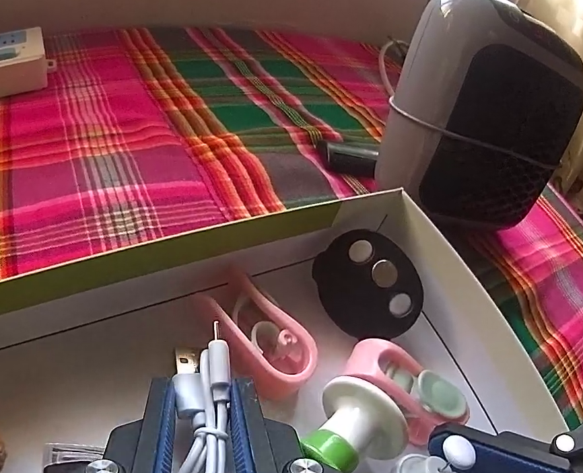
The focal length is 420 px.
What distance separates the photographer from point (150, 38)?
33.1 centimetres

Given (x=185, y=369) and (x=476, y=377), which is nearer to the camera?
(x=185, y=369)

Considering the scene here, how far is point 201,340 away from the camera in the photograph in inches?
5.59

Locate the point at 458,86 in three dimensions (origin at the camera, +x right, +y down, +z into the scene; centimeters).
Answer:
(7.9, -6.9, 17.1)

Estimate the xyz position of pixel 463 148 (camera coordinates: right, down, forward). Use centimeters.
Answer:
(8.6, -4.4, 19.1)

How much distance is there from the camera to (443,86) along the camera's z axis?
17.5 centimetres

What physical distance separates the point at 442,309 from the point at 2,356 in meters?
0.177

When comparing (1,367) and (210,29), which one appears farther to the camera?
(210,29)

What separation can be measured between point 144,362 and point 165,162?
11.6cm

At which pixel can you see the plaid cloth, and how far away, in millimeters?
[79, 150], 200 millimeters

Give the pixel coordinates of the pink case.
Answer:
(409, 385)

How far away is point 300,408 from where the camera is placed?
13.7cm

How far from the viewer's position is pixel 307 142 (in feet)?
0.859

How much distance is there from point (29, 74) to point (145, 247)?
197mm

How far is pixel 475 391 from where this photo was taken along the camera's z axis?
0.164m

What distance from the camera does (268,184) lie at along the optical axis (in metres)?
0.216

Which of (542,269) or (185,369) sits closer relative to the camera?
(185,369)

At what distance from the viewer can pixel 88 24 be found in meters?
0.321

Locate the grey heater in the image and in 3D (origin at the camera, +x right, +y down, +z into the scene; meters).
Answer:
(483,110), at (0.095, -0.061, 0.179)

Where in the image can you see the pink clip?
(268, 345)

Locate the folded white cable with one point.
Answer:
(200, 432)

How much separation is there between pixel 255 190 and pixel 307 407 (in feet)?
0.368

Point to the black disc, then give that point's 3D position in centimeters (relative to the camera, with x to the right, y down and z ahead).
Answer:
[369,284], at (3.1, 1.8, 15.9)
